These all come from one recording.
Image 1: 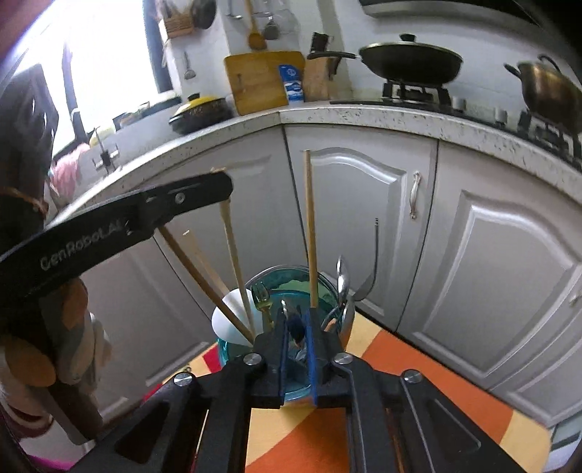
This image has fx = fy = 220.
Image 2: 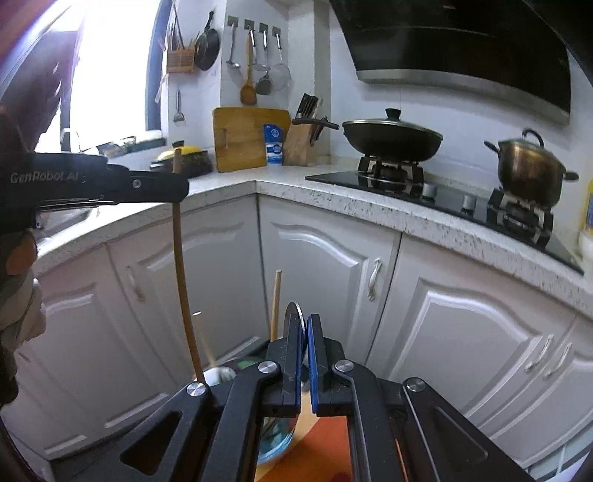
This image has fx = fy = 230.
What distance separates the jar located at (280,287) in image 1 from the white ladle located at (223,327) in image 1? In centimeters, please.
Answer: About 7.2 cm, straight-line.
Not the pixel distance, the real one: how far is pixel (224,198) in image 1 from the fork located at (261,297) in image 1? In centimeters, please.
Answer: About 11.4 cm.
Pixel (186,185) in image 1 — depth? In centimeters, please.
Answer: Roughly 10.4 cm from the viewpoint.
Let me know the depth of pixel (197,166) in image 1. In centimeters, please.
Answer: The depth is 49.2 cm.
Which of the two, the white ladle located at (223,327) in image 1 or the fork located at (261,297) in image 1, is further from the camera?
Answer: The fork is deeper.
